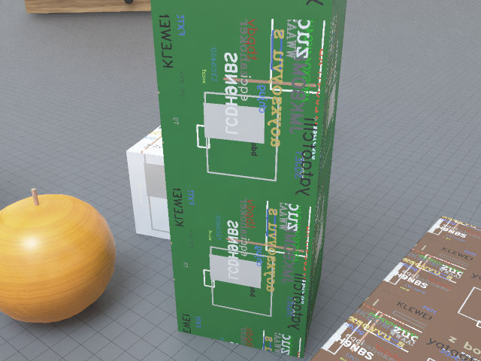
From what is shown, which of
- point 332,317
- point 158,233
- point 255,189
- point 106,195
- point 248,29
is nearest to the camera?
point 248,29

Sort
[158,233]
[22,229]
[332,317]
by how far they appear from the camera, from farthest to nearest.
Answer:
[158,233], [332,317], [22,229]

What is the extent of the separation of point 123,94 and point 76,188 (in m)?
0.307

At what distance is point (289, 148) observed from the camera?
20.8 centimetres

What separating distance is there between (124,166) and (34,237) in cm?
23.9

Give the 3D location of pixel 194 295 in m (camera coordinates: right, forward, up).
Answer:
(-0.026, 0.264, -0.065)

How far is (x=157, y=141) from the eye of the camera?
356mm

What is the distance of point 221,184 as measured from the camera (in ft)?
0.742

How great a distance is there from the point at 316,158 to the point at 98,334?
171 mm

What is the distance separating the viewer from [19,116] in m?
0.626

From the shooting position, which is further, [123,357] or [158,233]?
[158,233]

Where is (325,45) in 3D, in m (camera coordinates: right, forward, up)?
(0.034, 0.184, 0.053)

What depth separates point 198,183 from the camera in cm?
22.9

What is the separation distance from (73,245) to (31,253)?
0.83 inches

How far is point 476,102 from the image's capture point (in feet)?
2.220

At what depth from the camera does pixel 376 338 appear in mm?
198

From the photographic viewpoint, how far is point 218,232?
0.786 feet

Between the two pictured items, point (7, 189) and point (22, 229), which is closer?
point (22, 229)

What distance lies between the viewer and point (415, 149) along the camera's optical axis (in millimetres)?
526

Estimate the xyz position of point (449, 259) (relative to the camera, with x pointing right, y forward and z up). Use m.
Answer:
(0.110, 0.247, -0.041)

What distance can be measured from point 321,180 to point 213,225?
0.059m

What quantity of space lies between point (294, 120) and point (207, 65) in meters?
0.044

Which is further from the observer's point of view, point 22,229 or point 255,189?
point 22,229
